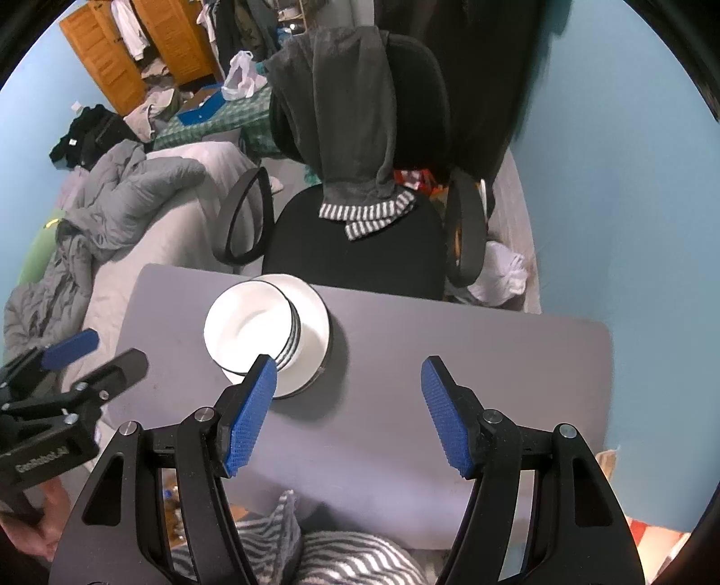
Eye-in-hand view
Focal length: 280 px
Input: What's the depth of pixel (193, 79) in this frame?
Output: Close to 1459 mm.
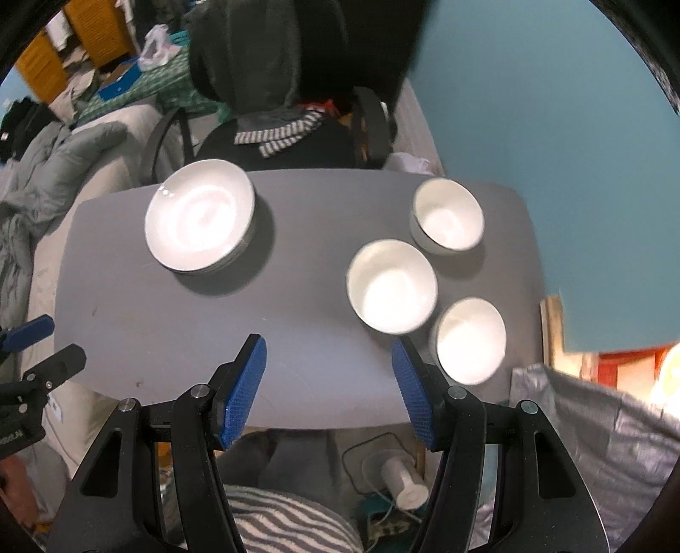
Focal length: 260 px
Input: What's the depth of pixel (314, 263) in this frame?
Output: Close to 348 mm.
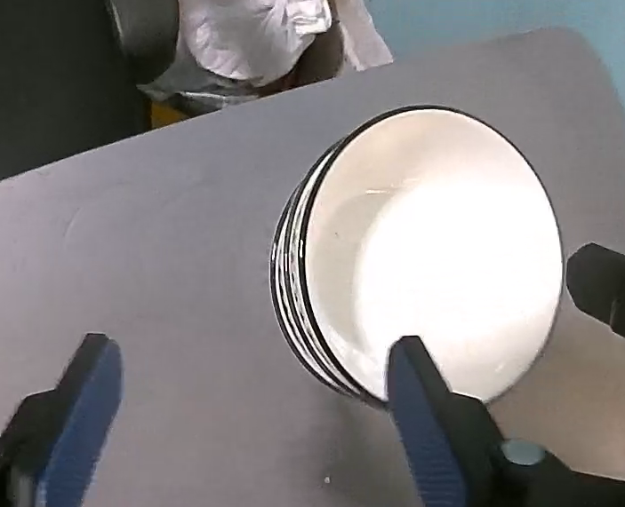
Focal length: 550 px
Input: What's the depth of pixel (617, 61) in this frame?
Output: Close to 315 mm.
